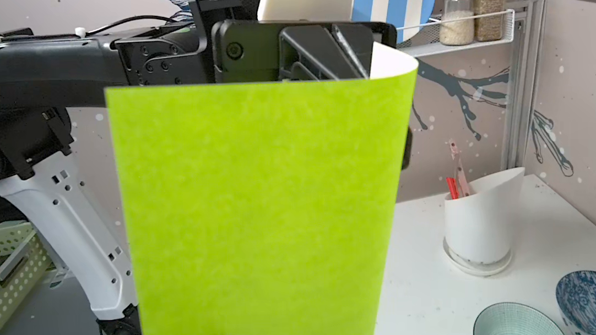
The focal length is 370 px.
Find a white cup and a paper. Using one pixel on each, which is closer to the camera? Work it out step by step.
White cup: at (482, 215), depth ≈ 57.8 cm
Paper: at (259, 171), depth ≈ 8.5 cm
Depths: 8.5 < 57.8
Answer: paper
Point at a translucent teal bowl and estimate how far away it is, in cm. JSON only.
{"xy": [523, 334], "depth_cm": 50.2}
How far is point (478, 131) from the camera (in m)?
0.885
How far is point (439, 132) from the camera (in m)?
0.866
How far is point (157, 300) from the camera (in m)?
0.086
